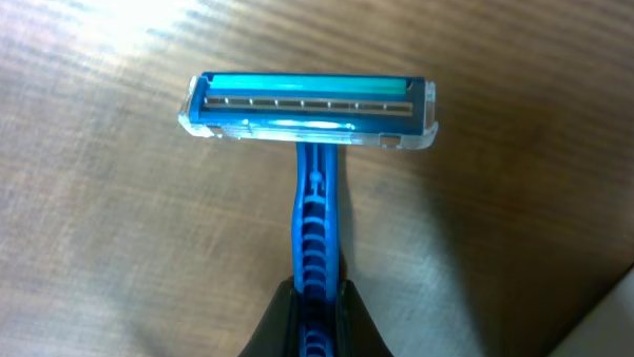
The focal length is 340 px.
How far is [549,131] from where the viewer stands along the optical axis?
0.079 metres

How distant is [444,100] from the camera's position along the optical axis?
76 mm

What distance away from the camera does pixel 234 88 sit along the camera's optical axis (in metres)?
0.067

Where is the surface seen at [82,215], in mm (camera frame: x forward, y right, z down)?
(89, -61, 10)

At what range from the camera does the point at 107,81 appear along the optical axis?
2.92 inches

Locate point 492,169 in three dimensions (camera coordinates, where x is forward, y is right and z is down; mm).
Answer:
(83, 43, -2)

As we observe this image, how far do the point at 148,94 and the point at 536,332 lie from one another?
0.131 metres

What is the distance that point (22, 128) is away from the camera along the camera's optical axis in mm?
79

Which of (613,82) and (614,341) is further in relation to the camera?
(614,341)

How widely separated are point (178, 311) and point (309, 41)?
0.284 feet

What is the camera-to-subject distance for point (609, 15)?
68mm

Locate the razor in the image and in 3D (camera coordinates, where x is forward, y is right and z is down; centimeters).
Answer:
[311,185], at (7.6, -0.1, 0.1)

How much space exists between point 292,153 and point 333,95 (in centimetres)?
2.2

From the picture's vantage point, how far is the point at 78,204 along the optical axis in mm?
88

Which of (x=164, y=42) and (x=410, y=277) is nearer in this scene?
(x=164, y=42)

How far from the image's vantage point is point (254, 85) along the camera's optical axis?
0.217 ft

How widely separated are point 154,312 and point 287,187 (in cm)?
6.0
